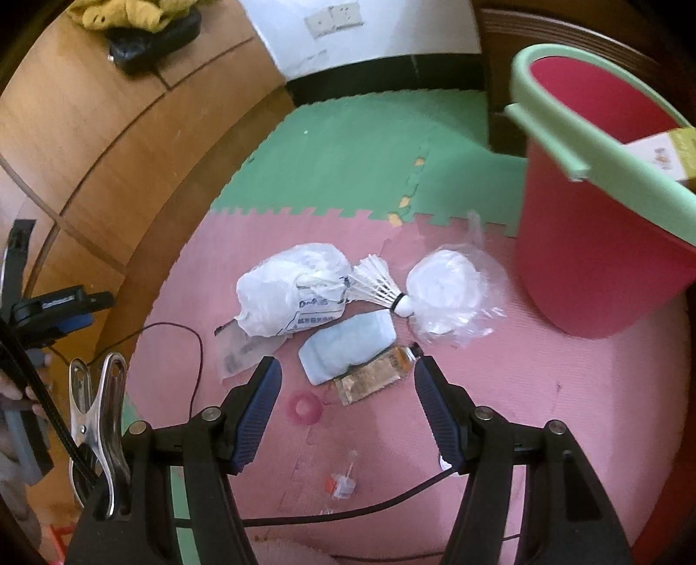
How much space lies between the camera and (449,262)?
31.5 cm

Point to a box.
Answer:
[666,152]

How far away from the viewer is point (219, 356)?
1.347 ft

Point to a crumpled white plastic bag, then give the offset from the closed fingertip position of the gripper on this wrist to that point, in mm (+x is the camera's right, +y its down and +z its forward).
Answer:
(283, 296), offset (-87, -30, 215)

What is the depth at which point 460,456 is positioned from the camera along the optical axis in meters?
0.06

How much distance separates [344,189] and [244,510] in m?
0.58

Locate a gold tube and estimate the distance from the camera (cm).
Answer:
[374, 378], 30.8 cm

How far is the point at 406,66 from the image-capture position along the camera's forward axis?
1.884ft

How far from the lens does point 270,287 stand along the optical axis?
1.159ft

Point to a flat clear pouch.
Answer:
(237, 354)

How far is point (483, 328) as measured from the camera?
290mm

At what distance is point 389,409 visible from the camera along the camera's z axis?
0.29 metres

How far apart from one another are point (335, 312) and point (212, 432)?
0.931 ft

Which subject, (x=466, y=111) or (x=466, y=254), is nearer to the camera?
(x=466, y=254)

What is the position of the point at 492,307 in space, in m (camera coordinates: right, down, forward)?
(0.151, 0.017, 0.253)

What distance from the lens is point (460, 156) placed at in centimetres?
43.4

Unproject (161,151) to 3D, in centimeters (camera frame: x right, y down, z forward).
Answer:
(-45.8, -34.2, 46.6)

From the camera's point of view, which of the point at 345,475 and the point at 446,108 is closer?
the point at 345,475

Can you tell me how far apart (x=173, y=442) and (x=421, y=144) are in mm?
592

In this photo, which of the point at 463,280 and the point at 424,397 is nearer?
the point at 424,397

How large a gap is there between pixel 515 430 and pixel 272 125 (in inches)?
39.52

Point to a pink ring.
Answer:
(305, 407)

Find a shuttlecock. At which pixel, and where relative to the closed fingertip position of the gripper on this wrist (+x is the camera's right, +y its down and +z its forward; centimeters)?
(381, 285), offset (3.8, -4.4, 19.5)
